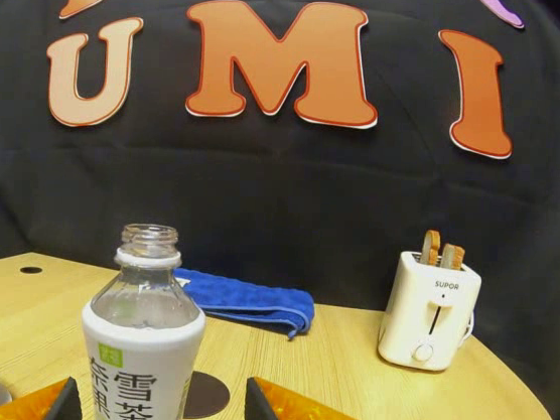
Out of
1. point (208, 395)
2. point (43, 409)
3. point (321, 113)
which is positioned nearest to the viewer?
point (43, 409)

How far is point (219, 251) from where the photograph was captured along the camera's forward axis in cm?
53.3

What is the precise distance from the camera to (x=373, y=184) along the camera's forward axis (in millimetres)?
488

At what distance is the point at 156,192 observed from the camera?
540 mm

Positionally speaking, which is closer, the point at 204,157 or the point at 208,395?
the point at 208,395

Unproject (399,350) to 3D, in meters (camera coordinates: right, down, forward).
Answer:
(0.157, 0.173, 0.336)

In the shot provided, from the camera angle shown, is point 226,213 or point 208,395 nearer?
point 208,395

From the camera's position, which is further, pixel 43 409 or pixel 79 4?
pixel 79 4

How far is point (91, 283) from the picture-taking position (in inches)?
18.95

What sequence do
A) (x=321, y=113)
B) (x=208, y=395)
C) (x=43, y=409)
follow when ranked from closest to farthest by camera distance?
(x=43, y=409) → (x=208, y=395) → (x=321, y=113)

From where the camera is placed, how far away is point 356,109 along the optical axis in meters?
0.48

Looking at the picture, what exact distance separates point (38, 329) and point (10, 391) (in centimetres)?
14.1

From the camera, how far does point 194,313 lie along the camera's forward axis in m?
0.11

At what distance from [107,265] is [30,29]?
758 mm

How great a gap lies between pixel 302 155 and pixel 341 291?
250 mm

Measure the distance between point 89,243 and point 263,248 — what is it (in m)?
0.36

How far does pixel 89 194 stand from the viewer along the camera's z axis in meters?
0.56

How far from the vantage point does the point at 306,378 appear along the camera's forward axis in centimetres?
29.9

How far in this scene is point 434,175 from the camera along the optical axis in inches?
18.49

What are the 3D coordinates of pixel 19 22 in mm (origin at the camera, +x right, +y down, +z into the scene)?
(-638, -660, 552)

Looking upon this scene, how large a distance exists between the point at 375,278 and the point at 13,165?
0.82m

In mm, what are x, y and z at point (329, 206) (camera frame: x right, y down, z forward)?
(79, -6, 503)

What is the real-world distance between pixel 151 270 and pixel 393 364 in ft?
1.19
